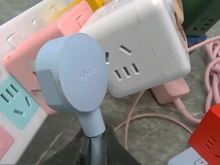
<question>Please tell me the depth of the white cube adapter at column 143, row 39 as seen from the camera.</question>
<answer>13.2 centimetres</answer>
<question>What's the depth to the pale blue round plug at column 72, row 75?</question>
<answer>10.0 centimetres</answer>
